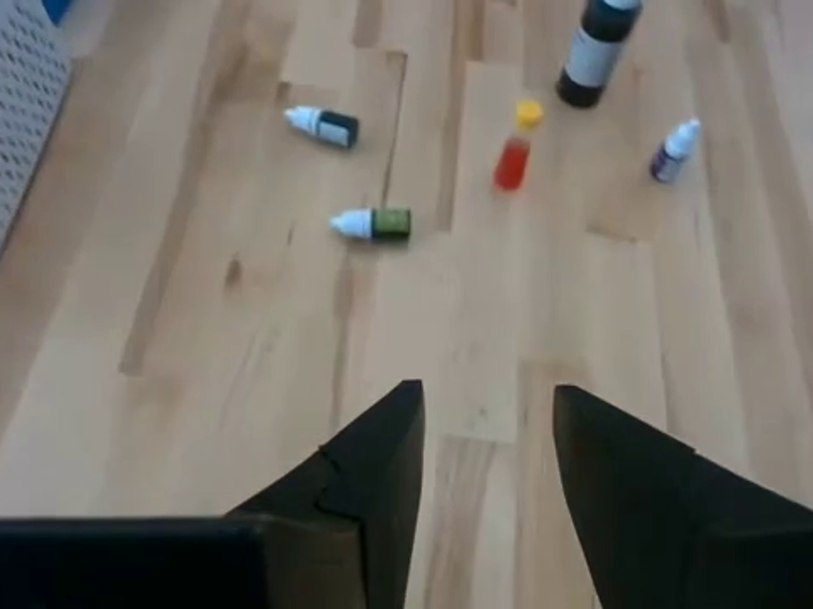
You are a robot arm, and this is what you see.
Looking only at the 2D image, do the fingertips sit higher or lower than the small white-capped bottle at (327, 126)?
The fingertips are lower in the 2D image.

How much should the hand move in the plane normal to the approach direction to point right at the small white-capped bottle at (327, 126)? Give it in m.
Shift 0.084 metres to the left and 0.046 metres up.

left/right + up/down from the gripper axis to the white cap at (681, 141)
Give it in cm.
To line the gripper up with the white cap at (681, 141) in its own frame, it should move 14.5 centimetres to the right and 3.8 centimetres up.

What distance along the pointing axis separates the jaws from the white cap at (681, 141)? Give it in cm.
27.2 centimetres in the pointing direction.

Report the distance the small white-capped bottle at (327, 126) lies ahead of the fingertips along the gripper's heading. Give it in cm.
About 27.7 centimetres.

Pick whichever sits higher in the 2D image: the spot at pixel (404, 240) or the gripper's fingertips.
In the 2D image, the spot at pixel (404, 240) appears higher than the gripper's fingertips.

